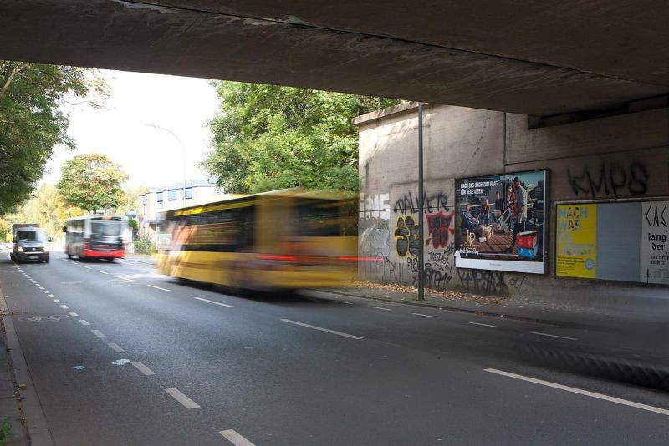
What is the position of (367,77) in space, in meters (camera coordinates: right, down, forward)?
(0.66, -2.91, 10.47)

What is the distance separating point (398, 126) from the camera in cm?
1873

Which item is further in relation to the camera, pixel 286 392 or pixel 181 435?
pixel 286 392

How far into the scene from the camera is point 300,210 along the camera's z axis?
46.5 ft

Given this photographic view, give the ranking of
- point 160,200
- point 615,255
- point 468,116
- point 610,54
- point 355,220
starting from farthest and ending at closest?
point 160,200 > point 355,220 > point 468,116 > point 615,255 > point 610,54

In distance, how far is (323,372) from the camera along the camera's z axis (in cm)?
691

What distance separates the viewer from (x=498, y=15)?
7.31m

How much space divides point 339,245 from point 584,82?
7237mm

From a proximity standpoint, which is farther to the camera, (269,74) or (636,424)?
(269,74)

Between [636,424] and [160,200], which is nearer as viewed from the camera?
[636,424]

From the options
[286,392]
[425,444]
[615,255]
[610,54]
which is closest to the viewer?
[425,444]

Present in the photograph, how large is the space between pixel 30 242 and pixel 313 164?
75.5 ft

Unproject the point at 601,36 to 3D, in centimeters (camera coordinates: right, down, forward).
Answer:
(414, -290, 813)

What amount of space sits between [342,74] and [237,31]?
2.82 m

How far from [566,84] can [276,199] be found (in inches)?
294

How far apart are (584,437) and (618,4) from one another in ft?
18.3

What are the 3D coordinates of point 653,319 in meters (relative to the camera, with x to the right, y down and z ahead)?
(4.04, 1.22, 6.64)

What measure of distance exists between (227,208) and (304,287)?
12.4 feet

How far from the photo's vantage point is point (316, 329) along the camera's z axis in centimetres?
1015

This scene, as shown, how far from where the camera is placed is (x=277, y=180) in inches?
863

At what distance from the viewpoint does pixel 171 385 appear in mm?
6359

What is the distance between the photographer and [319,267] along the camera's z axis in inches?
560

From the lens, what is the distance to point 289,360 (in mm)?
7582
